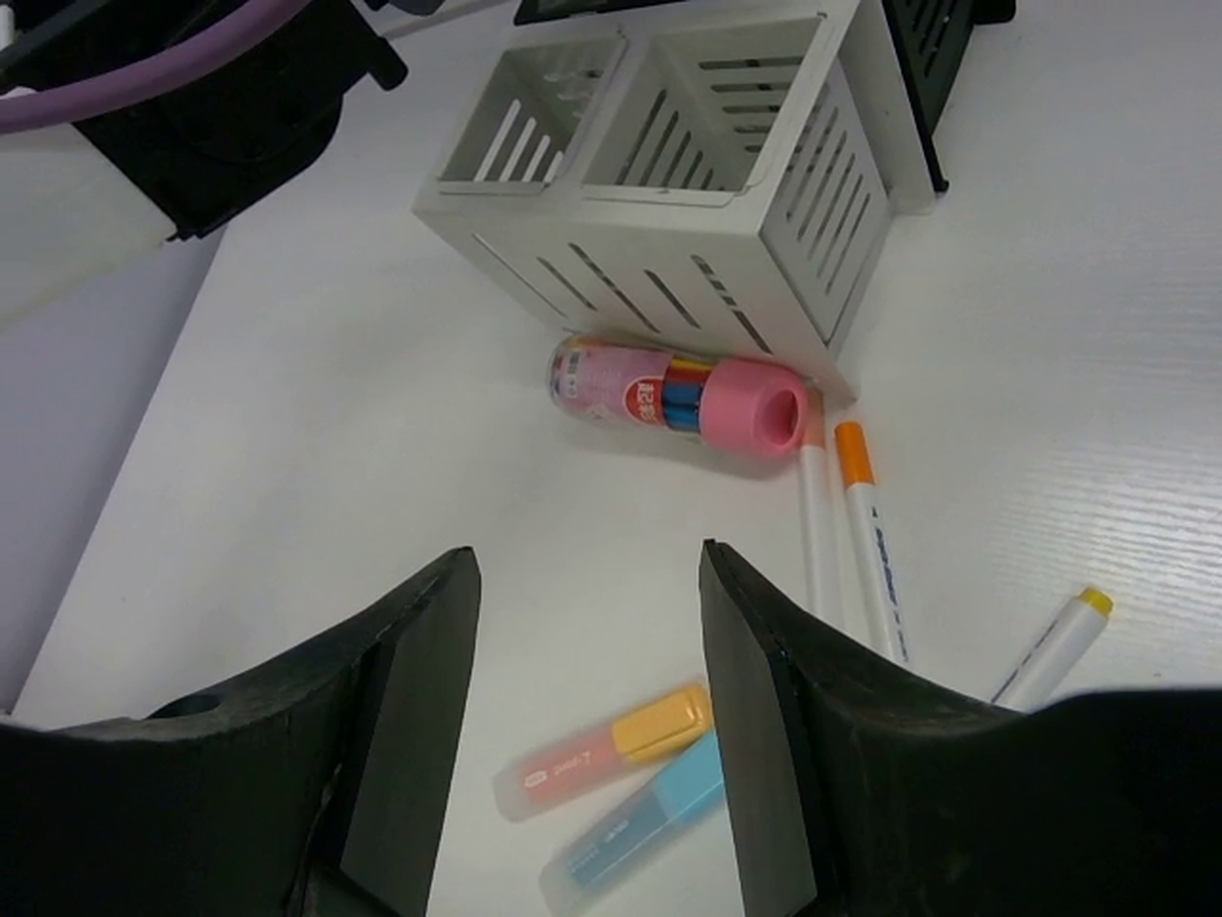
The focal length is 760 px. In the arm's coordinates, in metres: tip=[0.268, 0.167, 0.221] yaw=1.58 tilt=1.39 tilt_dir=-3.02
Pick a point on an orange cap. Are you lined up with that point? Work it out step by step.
Orange cap: at (850, 438)
Where the gripper would land if it went straight down: (865, 706)
Offset right in the image ≈ 0.015 m
Offset up in the image ≈ 0.110 m
Image right, in the arm's axes = (cos(yaw), sin(yaw)) = (cos(1.58), sin(1.58)) = (-0.009, 1.000)
Image up, in the arm's axes = (-sin(yaw), cos(yaw)) = (-1.000, -0.009)
Move = offset right × image right + offset up × image up = 0.015 × (-0.009, 1.000) + 0.110 × (-1.000, -0.009) = (-0.110, 0.014) m
New position = tip + move = (0.268, 0.167) + (-0.110, 0.014) = (0.158, 0.181) m
Length of the move = √((-0.110)² + 0.014²) = 0.111 m
Lined up (within 0.02 m)? 0.111 ≥ 0.02, so no
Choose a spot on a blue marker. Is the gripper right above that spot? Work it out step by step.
Blue marker: at (690, 788)
Where the gripper would land if it went straight down: (865, 706)
Offset right in the image ≈ -0.072 m
Offset up in the image ≈ -0.027 m
Image right, in the arm's axes = (cos(yaw), sin(yaw)) = (cos(1.58), sin(1.58)) = (-0.009, 1.000)
Image up, in the arm's axes = (-sin(yaw), cos(yaw)) = (-1.000, -0.009)
Move = offset right × image right + offset up × image up = -0.072 × (-0.009, 1.000) + (-0.027) × (-1.000, -0.009) = (0.028, -0.072) m
New position = tip + move = (0.268, 0.167) + (0.028, -0.072) = (0.296, 0.095) m
Length of the move = √(0.028² + (-0.072)²) = 0.077 m
Lined up (within 0.02 m)? 0.077 ≥ 0.02, so no
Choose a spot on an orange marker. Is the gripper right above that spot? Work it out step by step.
Orange marker: at (655, 730)
Where the gripper would land if it went straight down: (865, 706)
Offset right in the image ≈ -0.087 m
Offset up in the image ≈ -0.003 m
Image right, in the arm's axes = (cos(yaw), sin(yaw)) = (cos(1.58), sin(1.58)) = (-0.009, 1.000)
Image up, in the arm's axes = (-sin(yaw), cos(yaw)) = (-1.000, -0.009)
Move = offset right × image right + offset up × image up = -0.087 × (-0.009, 1.000) + (-0.003) × (-1.000, -0.009) = (0.004, -0.087) m
New position = tip + move = (0.268, 0.167) + (0.004, -0.087) = (0.272, 0.080) m
Length of the move = √(0.004² + (-0.087)²) = 0.087 m
Lined up (within 0.02 m)? 0.087 ≥ 0.02, so no
